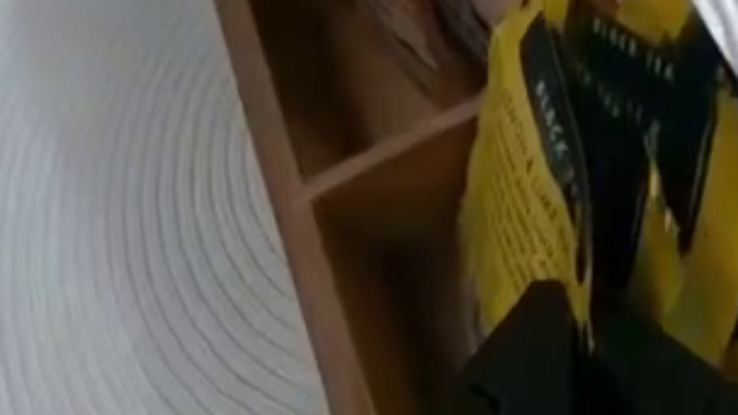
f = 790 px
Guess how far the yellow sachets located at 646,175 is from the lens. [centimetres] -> I'd say 10 cm.
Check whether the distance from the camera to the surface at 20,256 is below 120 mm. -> no
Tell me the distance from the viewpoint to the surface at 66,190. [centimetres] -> The depth is 25 cm.
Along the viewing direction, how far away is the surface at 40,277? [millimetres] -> I'd say 245 mm.
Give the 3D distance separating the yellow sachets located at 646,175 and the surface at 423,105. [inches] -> Somewhere around 4 in.
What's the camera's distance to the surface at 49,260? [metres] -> The surface at 49,260 sits about 0.25 m away.
